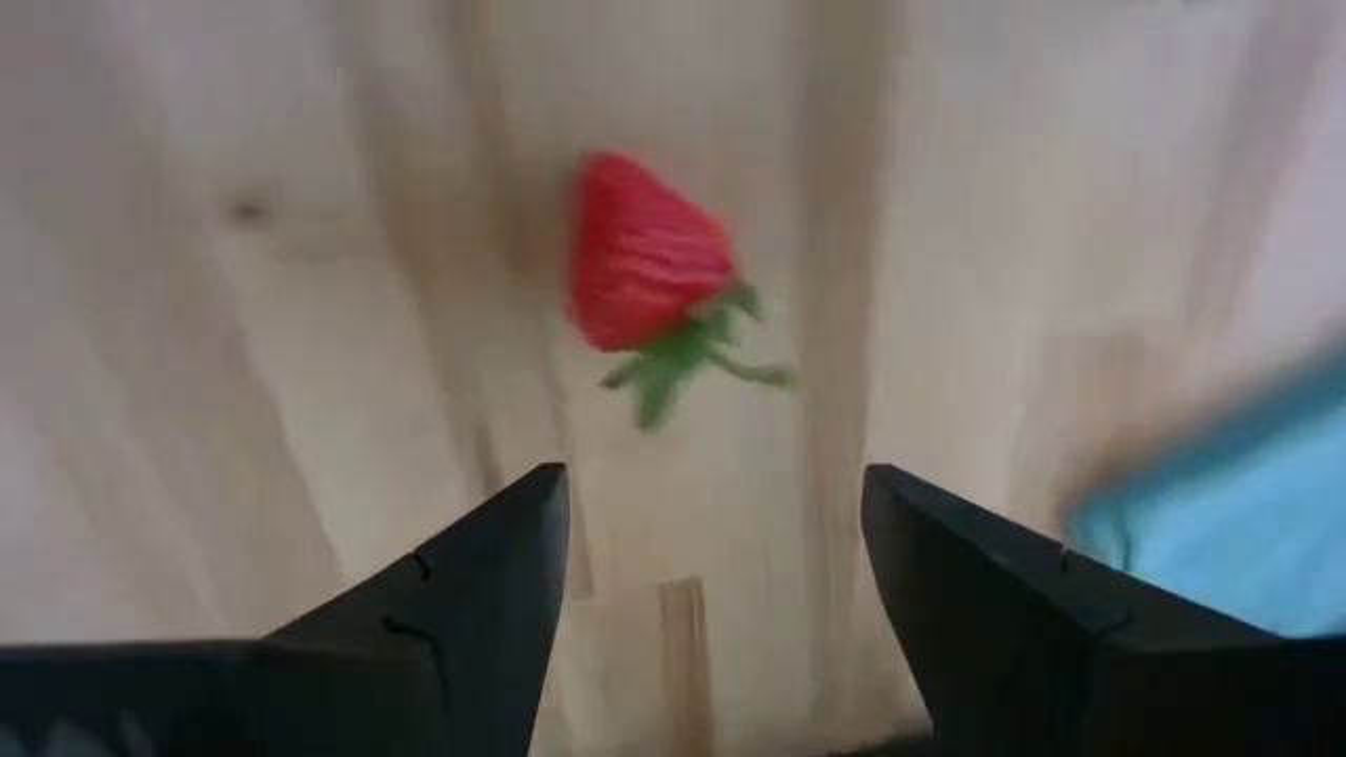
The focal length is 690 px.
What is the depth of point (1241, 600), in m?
0.213
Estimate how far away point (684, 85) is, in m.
0.124
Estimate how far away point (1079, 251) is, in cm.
15.4
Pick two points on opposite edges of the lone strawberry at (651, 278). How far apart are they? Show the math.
Physical size ≈ 5.0 cm
Endpoints: (596, 154), (694, 373)
Size in pixels = √((694 - 596)² + (373 - 154)²) = 240 px
